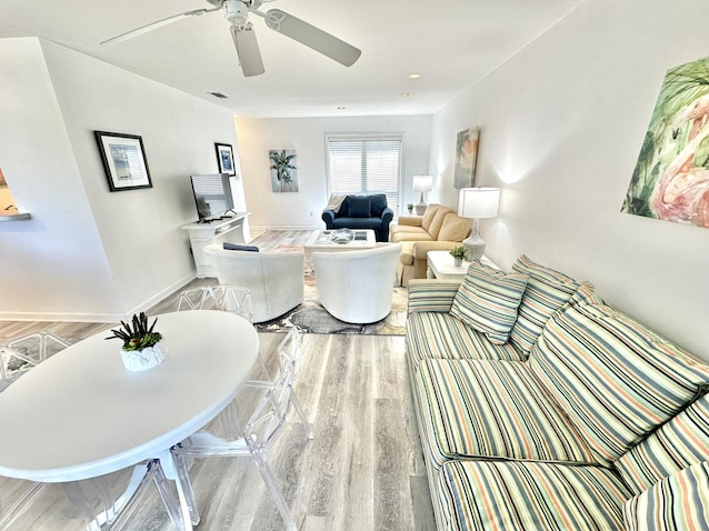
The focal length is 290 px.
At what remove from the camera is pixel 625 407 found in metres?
1.02

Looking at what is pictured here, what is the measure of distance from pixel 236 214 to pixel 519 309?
4.31m

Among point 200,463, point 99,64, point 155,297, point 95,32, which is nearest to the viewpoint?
point 200,463

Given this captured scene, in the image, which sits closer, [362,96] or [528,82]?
[528,82]

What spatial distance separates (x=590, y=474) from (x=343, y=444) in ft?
3.67

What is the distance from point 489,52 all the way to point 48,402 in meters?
3.64

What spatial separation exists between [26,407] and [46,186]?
239cm

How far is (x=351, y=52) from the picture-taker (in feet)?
4.81

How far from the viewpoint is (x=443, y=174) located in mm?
5258

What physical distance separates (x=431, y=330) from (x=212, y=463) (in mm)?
1445

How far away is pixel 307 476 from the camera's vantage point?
4.87 ft

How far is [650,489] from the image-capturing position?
0.82m

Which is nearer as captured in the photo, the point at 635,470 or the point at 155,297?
the point at 635,470

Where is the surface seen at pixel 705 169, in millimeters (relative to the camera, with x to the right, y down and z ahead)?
(1310, -359, 1092)

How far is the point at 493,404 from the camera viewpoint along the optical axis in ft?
4.22

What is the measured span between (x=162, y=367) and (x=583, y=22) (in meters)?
2.91

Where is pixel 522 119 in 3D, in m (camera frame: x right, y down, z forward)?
(1.40, -1.22, 2.44)

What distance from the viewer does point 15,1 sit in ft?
5.49

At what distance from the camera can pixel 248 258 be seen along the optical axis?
8.40ft

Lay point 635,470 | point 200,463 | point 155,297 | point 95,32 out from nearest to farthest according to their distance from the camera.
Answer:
point 635,470, point 200,463, point 95,32, point 155,297

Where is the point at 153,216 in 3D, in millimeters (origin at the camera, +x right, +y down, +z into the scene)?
(-2319, -572, 3377)

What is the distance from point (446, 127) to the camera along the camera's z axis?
5.00 metres

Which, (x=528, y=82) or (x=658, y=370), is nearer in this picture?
(x=658, y=370)
